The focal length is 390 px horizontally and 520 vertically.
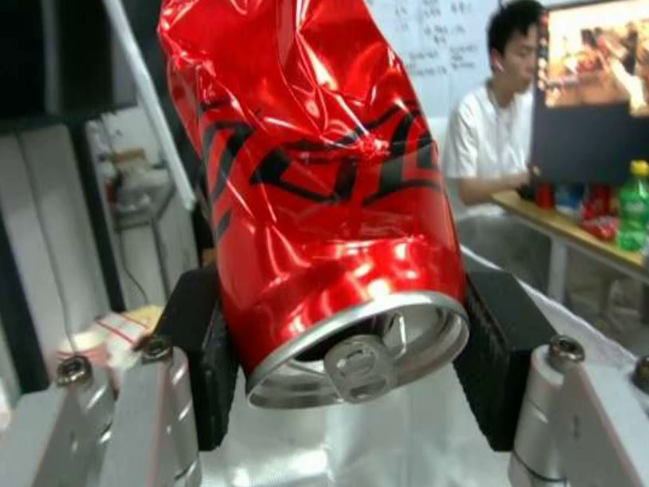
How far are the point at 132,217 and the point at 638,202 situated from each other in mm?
1675

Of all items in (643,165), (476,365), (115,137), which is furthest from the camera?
(115,137)

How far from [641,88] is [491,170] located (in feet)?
2.159

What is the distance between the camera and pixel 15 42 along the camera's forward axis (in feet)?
2.199

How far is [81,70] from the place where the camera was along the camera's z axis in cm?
86.2

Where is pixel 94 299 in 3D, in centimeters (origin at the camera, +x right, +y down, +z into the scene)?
(-71.6, 13.0, 116.9)

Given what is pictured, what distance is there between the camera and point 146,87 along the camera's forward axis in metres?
0.992

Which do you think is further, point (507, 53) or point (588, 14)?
point (507, 53)

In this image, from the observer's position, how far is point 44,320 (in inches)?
33.46

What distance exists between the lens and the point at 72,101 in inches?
32.25

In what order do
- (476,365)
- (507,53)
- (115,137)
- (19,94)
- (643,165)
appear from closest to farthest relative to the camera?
(476,365) → (19,94) → (643,165) → (507,53) → (115,137)

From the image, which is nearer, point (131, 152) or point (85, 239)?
point (85, 239)

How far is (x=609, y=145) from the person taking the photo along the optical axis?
1054 mm

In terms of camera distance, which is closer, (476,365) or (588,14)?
(476,365)

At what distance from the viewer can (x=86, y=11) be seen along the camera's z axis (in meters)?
0.900

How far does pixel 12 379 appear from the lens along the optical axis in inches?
31.00

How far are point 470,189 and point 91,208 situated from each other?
54.79 inches

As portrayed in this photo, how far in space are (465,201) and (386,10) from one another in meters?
1.078

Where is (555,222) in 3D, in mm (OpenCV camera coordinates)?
(744, -51, 1282)

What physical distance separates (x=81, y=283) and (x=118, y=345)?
0.568 feet

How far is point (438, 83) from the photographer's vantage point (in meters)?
2.424

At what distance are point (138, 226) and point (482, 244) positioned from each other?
1430 mm

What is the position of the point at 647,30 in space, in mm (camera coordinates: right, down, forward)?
(797, -394, 994)
